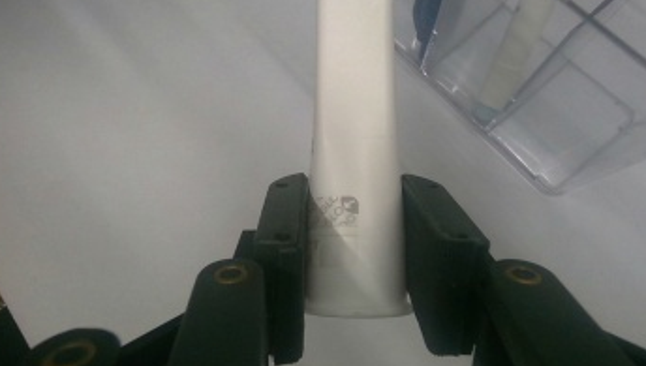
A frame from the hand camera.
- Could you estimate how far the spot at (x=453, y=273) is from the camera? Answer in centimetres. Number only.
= 7.0
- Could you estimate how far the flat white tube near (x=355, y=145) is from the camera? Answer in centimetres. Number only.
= 8.2
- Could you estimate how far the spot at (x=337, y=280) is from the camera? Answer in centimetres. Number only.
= 8.1
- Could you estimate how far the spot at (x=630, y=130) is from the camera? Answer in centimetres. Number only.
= 12.0
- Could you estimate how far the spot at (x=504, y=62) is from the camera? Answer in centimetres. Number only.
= 14.4
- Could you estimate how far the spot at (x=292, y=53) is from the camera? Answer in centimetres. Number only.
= 20.7
